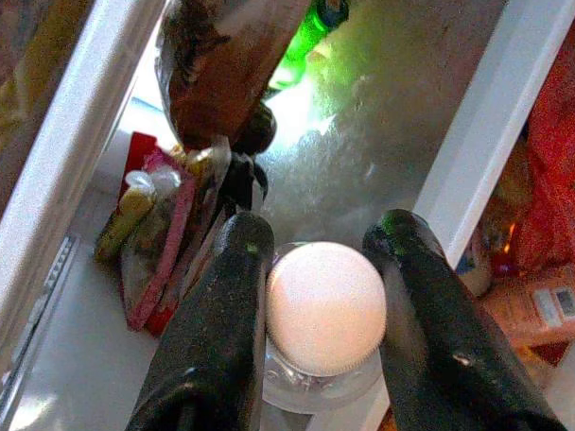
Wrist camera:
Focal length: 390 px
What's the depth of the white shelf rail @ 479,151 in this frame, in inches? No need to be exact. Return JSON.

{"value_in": 7}

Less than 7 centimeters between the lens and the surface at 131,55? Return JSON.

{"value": false}

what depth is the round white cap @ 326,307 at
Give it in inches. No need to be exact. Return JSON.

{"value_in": 3}

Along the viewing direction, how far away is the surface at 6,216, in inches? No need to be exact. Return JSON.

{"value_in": 4}

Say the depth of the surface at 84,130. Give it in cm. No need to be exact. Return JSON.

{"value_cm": 11}

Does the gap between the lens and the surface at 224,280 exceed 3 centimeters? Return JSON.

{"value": true}

